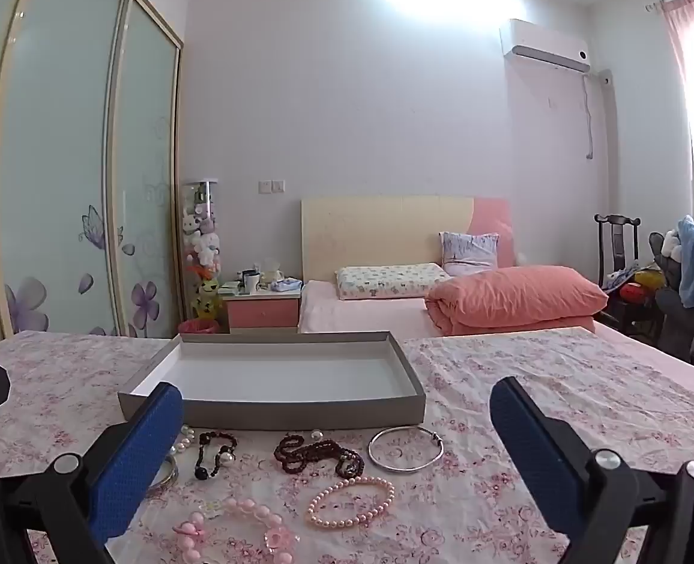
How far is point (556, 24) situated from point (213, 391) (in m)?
3.600

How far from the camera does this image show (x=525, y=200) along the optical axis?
2522 millimetres

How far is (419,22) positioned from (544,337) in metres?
2.601

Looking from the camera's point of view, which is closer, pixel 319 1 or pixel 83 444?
pixel 83 444

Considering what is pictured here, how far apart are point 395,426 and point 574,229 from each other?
293.0cm

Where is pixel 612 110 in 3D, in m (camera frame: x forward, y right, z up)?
(2.324, 2.298, 1.453)

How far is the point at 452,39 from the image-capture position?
226.0 centimetres

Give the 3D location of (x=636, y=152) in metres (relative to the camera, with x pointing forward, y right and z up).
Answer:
(2.163, 2.327, 1.018)

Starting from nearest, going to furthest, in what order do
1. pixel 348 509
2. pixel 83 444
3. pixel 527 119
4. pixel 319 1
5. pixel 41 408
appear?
pixel 348 509 < pixel 83 444 < pixel 41 408 < pixel 319 1 < pixel 527 119

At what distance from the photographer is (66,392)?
370 mm

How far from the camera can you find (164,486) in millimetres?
245

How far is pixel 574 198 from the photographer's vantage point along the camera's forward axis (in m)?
2.549

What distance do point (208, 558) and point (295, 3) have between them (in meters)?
2.963

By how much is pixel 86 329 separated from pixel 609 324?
9.615 ft

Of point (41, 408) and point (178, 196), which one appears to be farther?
point (178, 196)

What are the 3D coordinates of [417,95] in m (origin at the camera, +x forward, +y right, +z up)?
(2.331, 0.500, 1.297)

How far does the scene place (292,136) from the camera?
232.7 cm

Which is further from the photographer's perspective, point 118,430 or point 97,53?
point 97,53

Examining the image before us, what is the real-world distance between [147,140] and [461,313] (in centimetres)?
193.7

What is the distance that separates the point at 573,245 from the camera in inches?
102.93

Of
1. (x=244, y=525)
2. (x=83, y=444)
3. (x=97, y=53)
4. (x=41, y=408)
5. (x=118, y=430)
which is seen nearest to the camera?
(x=118, y=430)

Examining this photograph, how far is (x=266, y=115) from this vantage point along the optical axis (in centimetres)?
228.8

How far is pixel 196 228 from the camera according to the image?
2.183 meters
